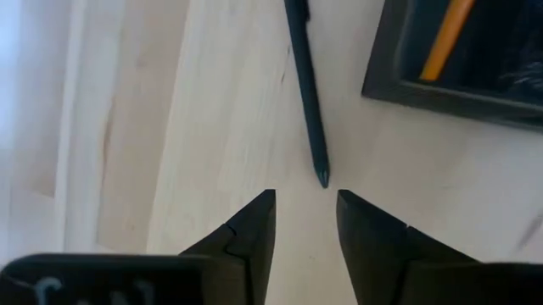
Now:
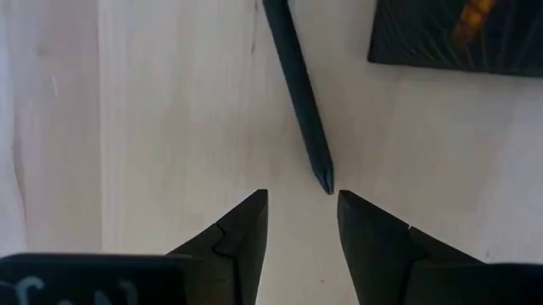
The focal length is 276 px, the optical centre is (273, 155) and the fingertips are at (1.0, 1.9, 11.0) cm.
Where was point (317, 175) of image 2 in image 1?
[318, 173]
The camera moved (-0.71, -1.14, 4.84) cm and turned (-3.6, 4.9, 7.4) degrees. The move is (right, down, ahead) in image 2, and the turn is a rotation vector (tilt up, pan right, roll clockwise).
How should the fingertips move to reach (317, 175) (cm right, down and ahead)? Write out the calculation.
In image 1: (318, 173)
Lens distortion: small
With the camera's turn undone = (318, 173) rotated by (3.6, -4.9, -7.4) degrees = (295, 151)
Parallax in y = 151 - 175 = -24 px
Pixels from centre = 151 - 155 = -4 px
Depth = (focal length * move down - pixels from centre * move ahead) / parallax = (276 * (-1.14) - (-4) * 4.84) / (-24) = (-314.64 - (-19.36)) / (-24) = -295.28 / (-24) = 12.3 cm
Right of the camera = (x - centre x) * depth / focal length = (317 - 273) * 12.3 / 276 = 2.0 cm
Down from the camera = (y - centre y) * depth / focal length = (175 - 155) * 12.3 / 276 = 0.9 cm
From the fingertips = (right, down, depth) - fingertips = (2.0, 0.9, 12.3) - (1.0, 1.9, 11.0) = (1.0, -1.0, 1.3) cm
Between the fingers? no
